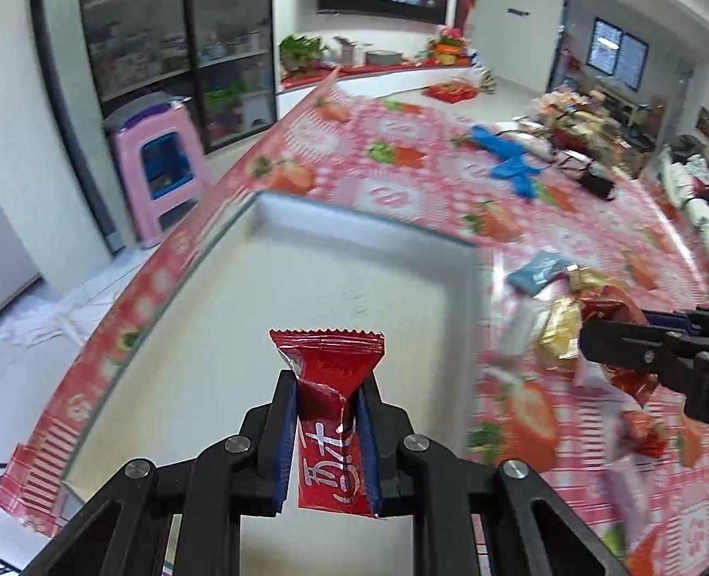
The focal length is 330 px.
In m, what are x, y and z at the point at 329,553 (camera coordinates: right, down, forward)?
(-0.010, 0.143, 0.137)

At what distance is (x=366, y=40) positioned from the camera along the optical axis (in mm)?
2035

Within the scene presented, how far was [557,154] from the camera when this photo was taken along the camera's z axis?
1.788 ft

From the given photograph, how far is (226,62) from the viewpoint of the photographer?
1.218m

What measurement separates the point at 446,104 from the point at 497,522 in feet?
9.854

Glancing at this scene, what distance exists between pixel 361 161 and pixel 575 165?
457mm

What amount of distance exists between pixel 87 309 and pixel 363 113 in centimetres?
103.3

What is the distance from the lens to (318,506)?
11.2 cm

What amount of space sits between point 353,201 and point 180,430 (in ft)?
0.910

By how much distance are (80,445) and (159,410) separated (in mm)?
62

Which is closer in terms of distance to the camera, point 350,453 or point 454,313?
point 350,453

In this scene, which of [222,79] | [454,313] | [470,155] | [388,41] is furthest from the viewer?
[388,41]

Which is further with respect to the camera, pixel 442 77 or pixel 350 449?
pixel 442 77

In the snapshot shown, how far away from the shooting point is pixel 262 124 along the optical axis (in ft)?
5.242

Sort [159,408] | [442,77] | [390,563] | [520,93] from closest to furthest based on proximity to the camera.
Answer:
[390,563] < [159,408] < [442,77] < [520,93]

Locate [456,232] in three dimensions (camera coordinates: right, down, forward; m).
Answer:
(0.107, -0.057, 0.333)

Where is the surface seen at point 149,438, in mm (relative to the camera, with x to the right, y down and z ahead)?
(-126, 94, 163)

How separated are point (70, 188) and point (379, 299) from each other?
1.053 m

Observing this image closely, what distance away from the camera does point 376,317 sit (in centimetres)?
24.6

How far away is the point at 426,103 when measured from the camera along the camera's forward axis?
2371 mm

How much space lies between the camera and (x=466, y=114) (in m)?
2.366

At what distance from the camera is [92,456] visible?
5.08 inches

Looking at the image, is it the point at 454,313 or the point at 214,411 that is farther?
the point at 454,313
